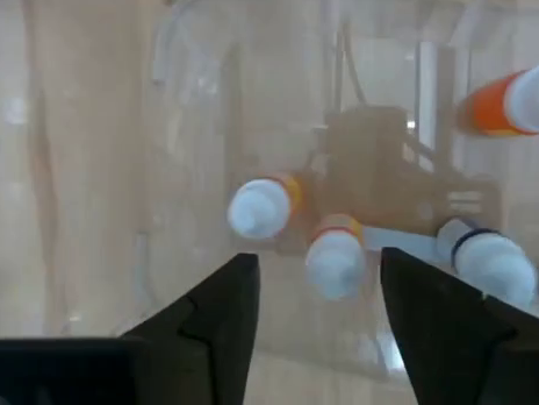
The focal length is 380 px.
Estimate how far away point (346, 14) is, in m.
0.142
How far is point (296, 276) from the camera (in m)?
0.158
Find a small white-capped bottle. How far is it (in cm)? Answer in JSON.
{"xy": [490, 263], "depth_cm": 10.4}
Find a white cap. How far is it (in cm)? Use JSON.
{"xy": [258, 212], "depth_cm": 12.1}
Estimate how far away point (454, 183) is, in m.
0.141
